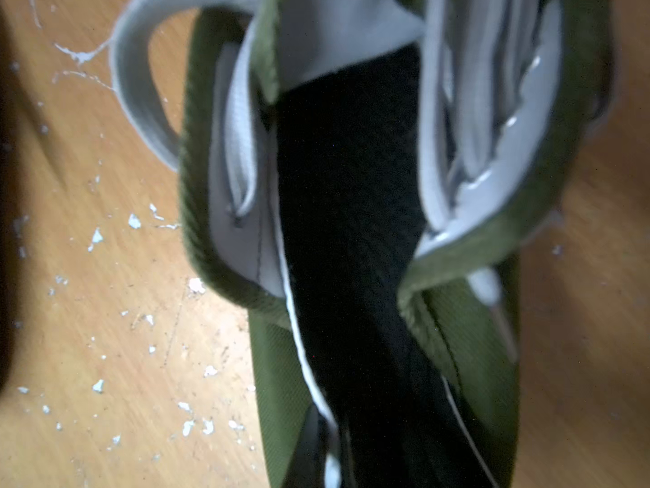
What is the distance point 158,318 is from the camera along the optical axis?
160 millimetres

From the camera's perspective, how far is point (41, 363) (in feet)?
0.578

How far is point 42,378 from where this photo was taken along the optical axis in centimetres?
17.6

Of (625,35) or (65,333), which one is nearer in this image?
(625,35)

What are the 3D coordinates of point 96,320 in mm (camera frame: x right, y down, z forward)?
(-128, 40, 168)

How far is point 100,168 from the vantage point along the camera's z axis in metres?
0.171

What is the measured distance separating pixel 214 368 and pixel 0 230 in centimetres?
16.2

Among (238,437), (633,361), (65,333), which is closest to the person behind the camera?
(633,361)

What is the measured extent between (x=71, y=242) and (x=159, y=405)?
101mm

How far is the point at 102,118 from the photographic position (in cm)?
17.2

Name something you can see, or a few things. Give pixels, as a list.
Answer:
- black insole [349,205]

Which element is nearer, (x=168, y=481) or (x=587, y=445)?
(x=587, y=445)

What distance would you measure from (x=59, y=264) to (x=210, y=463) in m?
0.136

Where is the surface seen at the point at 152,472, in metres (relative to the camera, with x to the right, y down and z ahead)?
(-0.090, 0.112, 0.156)

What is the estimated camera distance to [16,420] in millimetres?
178

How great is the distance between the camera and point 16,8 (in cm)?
18.9

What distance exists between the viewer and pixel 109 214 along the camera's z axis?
0.169 m

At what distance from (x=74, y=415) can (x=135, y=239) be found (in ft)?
0.332
